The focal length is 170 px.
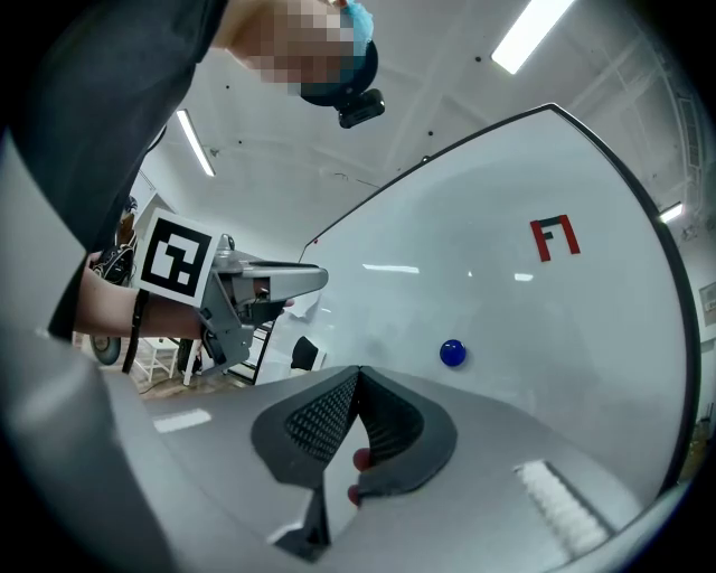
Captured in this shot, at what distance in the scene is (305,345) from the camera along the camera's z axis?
389 millimetres

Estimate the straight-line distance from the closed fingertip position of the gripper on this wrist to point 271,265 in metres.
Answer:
0.13

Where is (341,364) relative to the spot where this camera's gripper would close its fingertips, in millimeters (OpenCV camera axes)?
(-28, 103, 201)

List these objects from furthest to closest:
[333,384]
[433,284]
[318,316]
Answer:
1. [318,316]
2. [433,284]
3. [333,384]

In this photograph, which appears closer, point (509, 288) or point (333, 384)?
point (333, 384)

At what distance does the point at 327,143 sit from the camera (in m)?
2.02

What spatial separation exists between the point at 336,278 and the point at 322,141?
8.444 ft

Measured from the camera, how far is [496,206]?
0.19 meters

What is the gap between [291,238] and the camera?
349.3 cm

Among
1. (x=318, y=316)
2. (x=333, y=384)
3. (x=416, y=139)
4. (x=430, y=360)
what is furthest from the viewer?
(x=416, y=139)

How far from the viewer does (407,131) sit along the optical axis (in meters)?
1.61

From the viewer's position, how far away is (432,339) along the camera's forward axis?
0.647ft

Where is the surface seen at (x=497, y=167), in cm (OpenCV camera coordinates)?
(22.9, -19.4, 20.3)

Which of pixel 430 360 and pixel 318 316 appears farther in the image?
pixel 318 316

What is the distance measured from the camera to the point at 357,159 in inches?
85.55

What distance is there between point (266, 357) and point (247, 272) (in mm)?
807

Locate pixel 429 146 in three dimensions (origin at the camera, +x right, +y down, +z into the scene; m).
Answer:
(0.866, -1.719, 1.695)

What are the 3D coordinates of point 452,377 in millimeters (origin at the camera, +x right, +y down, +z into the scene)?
(101, 103, 158)

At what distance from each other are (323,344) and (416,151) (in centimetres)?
249.0

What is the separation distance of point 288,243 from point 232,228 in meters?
1.31

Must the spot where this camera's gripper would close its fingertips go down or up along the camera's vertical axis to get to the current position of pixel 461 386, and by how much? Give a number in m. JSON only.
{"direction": "down", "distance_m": 0.056}

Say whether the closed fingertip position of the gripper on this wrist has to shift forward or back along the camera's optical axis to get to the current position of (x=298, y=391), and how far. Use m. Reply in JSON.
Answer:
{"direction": "back", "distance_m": 0.039}

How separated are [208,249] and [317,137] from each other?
2.81m

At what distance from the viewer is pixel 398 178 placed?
1.452 feet

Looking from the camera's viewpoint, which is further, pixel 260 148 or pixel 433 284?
pixel 260 148

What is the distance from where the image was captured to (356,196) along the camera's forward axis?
106.54 inches

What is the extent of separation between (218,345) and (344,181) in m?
2.89
